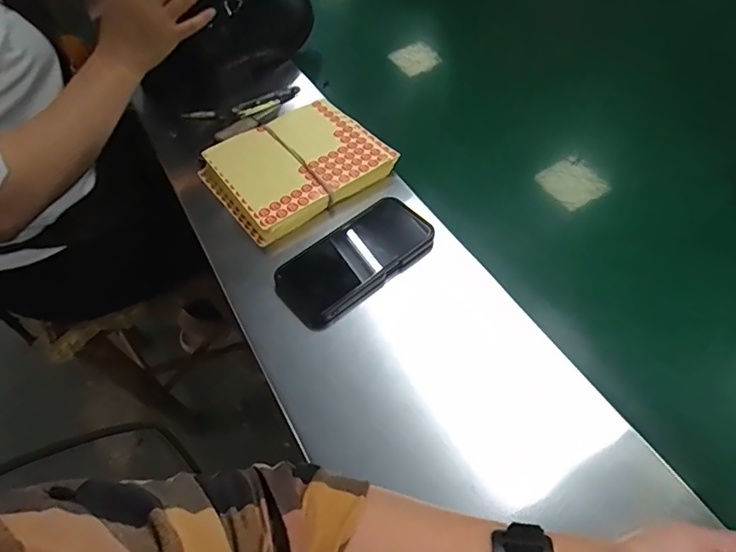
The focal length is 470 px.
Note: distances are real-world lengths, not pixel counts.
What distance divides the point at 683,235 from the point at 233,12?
1495 millimetres

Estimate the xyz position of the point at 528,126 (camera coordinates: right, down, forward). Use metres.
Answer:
(0.484, -0.451, 1.429)

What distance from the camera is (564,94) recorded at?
1.38 meters

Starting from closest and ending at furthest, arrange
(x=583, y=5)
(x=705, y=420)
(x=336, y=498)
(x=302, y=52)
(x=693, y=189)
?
(x=336, y=498) < (x=302, y=52) < (x=705, y=420) < (x=583, y=5) < (x=693, y=189)

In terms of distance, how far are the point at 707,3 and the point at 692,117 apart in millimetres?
298

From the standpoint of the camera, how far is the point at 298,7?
785mm

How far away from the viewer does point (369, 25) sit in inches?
63.88

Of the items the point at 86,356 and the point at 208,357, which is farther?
the point at 208,357

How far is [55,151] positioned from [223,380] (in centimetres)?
73.8

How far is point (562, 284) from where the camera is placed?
1668mm

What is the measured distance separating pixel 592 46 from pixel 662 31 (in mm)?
190

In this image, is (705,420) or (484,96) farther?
(484,96)

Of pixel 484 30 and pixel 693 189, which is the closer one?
pixel 484 30

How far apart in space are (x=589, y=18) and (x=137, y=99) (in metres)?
1.21

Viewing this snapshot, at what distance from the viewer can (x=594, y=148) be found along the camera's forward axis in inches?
58.81

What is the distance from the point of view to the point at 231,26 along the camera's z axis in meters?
0.68

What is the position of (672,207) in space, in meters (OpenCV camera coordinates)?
(0.974, -0.219, 1.512)

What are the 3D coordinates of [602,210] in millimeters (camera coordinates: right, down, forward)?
(786, -220, 1583)

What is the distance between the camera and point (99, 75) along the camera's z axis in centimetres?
54.6

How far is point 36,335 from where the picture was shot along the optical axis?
2.564 ft

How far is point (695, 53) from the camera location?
1322 mm

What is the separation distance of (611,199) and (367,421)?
3.930 feet

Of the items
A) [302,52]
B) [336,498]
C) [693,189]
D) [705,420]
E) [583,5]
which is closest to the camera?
[336,498]
